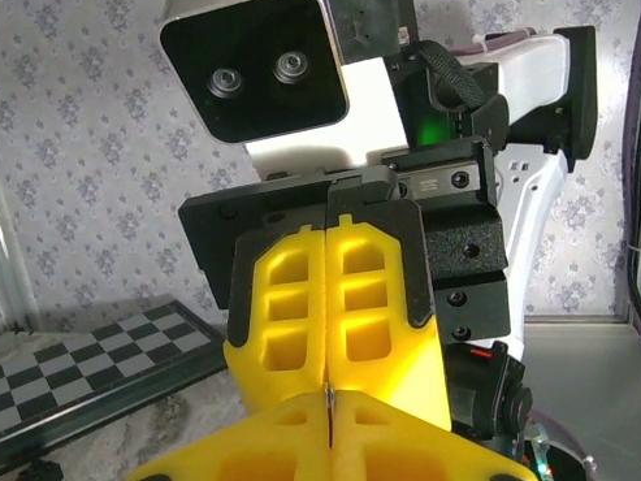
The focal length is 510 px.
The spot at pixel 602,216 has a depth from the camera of 70.2 centimeters.
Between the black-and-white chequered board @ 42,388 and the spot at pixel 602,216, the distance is 77.1 centimeters.
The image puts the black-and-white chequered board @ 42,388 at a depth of 63.1 centimeters.
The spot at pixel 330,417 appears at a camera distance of 8.0 centimeters.
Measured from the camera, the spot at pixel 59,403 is 59.9 centimeters away.
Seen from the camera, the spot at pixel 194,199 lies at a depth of 16.3 centimeters.
